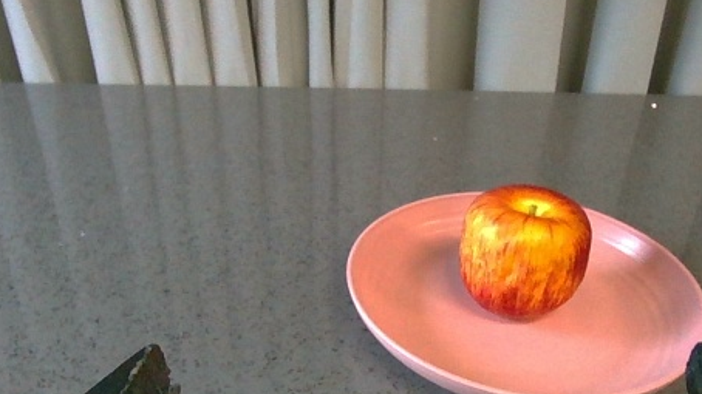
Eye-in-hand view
Question: For the plate seen at <617, 342> to come early in a sideways sweep across the picture, which side should the sweep start on, left or right?
Answer: right

Question: Measuring x from the photo's centre, increasing to the left, is the apple's horizontal error negative or positive?
Answer: negative

Question: If you stood opposite the camera facing the lens, which side is the apple on, left or right?
Answer: left

Question: To get the plate seen at <617, 342> centred in the shot as soon as possible, should the camera turn left or right?
Answer: right

